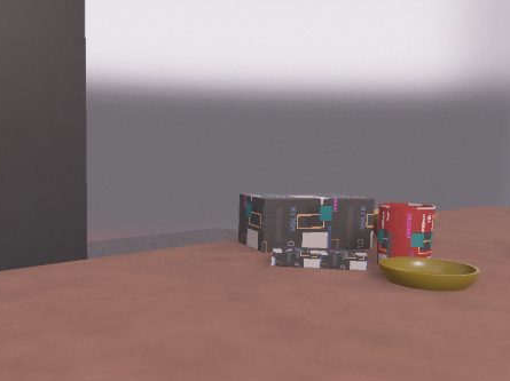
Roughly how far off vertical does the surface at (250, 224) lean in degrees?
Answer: 0
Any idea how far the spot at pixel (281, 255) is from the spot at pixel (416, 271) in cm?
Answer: 16
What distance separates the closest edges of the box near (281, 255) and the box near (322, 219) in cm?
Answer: 4
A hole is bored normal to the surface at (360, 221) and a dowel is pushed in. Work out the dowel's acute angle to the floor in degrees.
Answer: 0
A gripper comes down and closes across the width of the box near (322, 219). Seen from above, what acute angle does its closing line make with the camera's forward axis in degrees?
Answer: 23
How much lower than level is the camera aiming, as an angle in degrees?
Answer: 3
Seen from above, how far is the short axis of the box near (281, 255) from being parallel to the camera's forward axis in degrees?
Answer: 5
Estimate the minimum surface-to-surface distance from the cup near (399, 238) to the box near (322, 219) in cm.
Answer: 9
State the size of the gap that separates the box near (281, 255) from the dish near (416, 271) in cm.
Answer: 2
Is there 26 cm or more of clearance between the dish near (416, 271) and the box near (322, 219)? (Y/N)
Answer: N.
